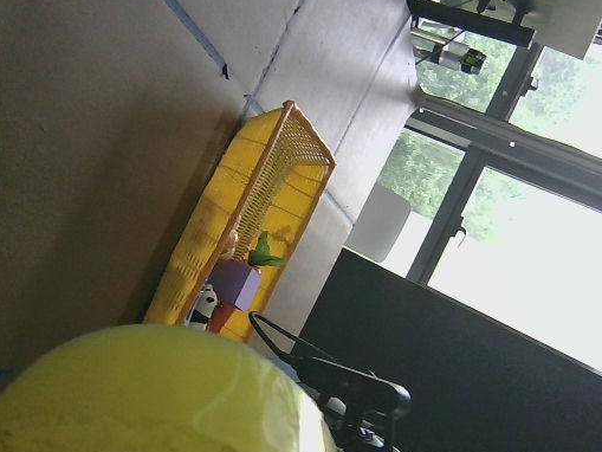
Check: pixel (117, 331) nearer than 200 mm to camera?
Yep
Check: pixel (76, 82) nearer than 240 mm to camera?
Nope
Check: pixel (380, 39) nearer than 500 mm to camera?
Nope
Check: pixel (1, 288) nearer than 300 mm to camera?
Nope
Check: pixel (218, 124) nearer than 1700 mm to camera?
Yep
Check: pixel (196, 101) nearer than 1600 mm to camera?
Yep
